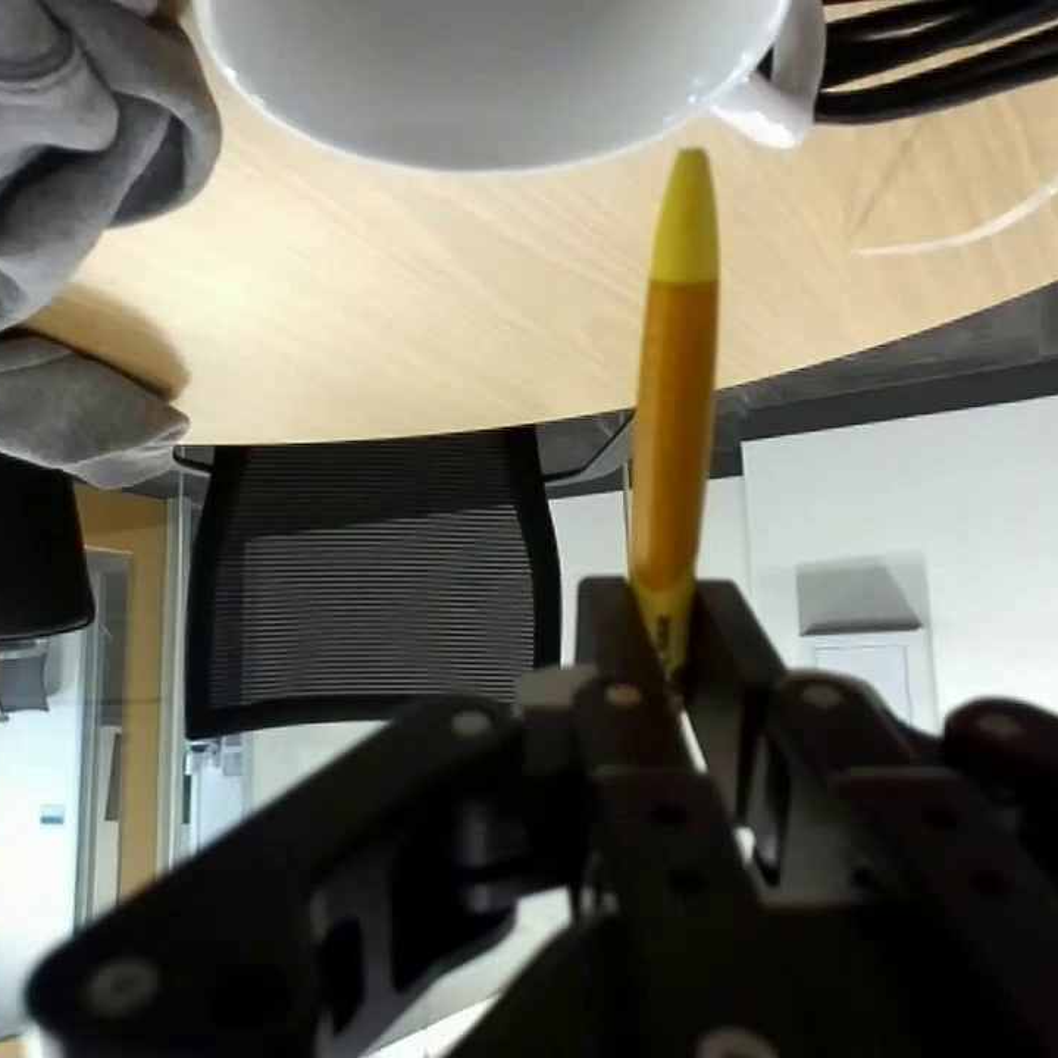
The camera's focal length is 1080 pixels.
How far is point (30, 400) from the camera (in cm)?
55.3
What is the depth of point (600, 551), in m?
3.690
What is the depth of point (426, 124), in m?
0.204
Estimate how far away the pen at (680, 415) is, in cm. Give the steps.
Physical size: about 1.1 cm
Opposite edges: (635, 411), (713, 419)
Size in the image = sqrt((713 - 635)^2 + (419 - 411)^2) = 78 px
Distance from the camera = focal length * physical size / size in the image = 1080 * 1.1 / 78 = 15.2 cm
